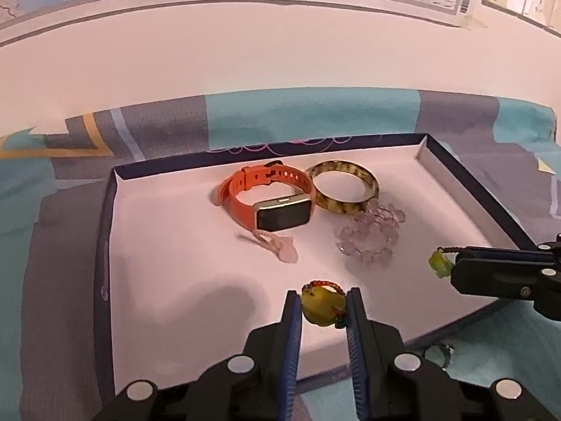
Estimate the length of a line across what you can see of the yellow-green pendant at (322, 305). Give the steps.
Actual size ≈ 1.9 cm
Opposite edges: (322, 327), (324, 280)
Size in pixels = sqrt((324 - 322)^2 + (327 - 280)^2) = 47 px
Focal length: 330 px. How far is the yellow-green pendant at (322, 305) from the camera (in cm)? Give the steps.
Depth = focal length * actual size / size in pixels = 330 * 1.9 / 47 = 13.3 cm
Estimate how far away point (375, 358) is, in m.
0.082
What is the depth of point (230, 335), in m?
0.176
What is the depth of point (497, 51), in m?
0.401
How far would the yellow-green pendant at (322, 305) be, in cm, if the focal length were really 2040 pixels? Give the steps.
Depth = focal length * actual size / size in pixels = 2040 * 1.9 / 47 = 82.5 cm
